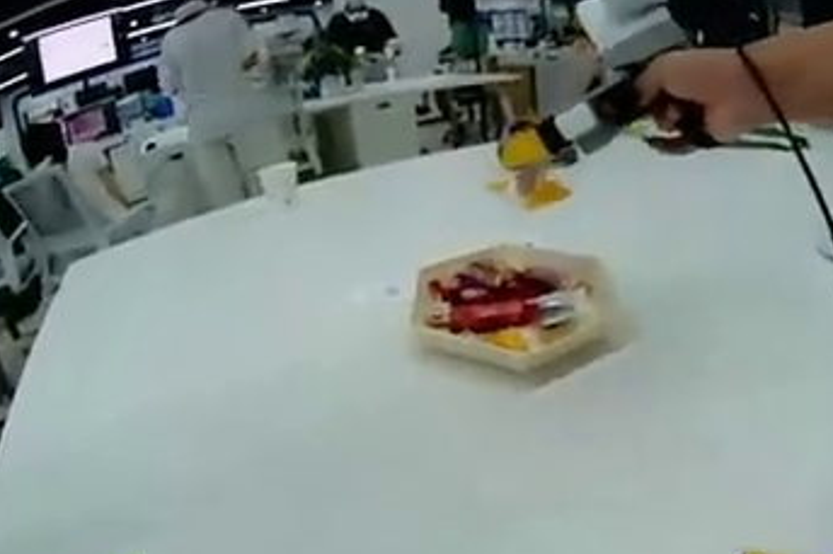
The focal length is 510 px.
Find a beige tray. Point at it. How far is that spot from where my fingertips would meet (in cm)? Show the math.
Where the fingertips would meet: at (422, 528), depth ~ 12.4 cm
Beige tray: at (594, 327), depth ~ 43.4 cm
Forward = object depth - fingertip depth = 43.4 - 12.4 = 31.0 cm
Right of the fingertips ~ 14.4 cm
Down from the fingertips ~ -5.3 cm
Straight-line distance = sqrt(forward**2 + right**2 + down**2) = sqrt(31.0**2 + 14.4**2 + (-5.3)**2) = 34.6 cm
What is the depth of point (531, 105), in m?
4.48
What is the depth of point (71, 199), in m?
1.69
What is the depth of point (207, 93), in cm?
196.5
